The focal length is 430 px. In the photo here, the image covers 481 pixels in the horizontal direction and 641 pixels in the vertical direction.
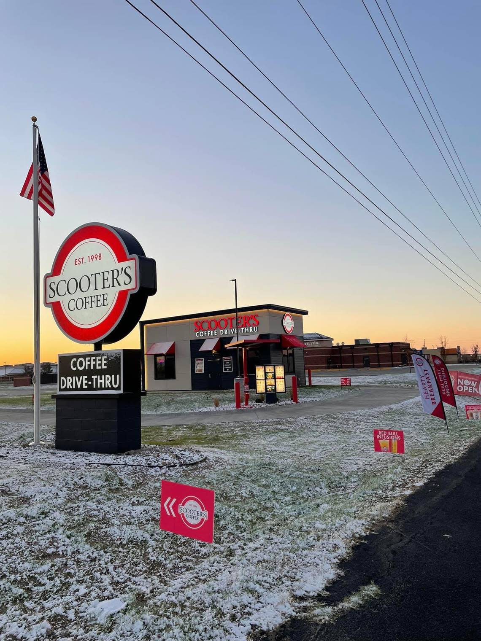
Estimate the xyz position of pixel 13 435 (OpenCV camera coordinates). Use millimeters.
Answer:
(-7440, 3779, 14117)

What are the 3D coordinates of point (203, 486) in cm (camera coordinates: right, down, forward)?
(-64, 283, 734)

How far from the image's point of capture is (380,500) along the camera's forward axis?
6.93m

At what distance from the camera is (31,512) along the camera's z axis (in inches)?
229

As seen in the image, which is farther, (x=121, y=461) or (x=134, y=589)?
(x=121, y=461)

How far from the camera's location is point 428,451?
1095 cm

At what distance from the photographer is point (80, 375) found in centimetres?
1049

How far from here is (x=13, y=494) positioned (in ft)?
21.0

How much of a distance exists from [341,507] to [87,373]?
6649mm

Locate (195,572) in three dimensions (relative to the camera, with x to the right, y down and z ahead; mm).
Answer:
(-475, 2695, 4602)

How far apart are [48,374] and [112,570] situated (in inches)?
3167

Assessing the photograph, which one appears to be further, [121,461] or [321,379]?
[321,379]

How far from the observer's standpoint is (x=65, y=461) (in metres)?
8.57

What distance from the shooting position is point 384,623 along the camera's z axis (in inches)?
141

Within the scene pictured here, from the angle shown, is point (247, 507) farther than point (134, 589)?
Yes

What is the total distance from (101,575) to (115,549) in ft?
1.93

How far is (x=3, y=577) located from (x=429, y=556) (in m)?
4.60

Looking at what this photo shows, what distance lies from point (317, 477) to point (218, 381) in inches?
1124

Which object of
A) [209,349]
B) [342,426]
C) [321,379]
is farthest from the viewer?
[321,379]

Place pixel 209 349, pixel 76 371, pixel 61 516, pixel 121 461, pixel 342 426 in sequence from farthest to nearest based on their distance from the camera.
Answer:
pixel 209 349
pixel 342 426
pixel 76 371
pixel 121 461
pixel 61 516

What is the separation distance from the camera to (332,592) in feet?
13.5

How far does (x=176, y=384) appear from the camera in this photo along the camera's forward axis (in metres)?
38.8

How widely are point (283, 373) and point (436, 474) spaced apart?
1567 centimetres
